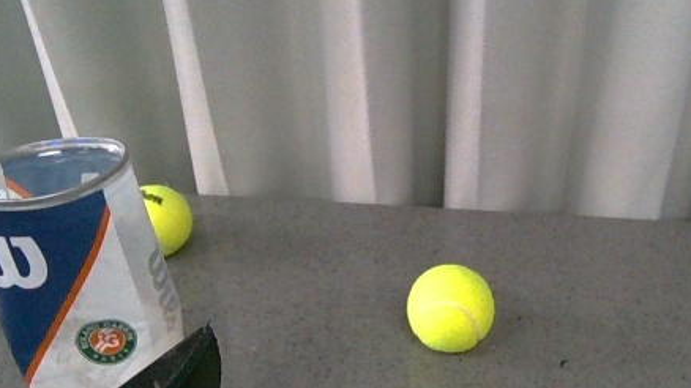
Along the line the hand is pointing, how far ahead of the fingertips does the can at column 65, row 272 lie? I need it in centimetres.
16.5
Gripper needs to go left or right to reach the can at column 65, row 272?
left
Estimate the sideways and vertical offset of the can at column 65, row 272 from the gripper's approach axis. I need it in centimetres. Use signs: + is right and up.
(-17.7, -10.5)
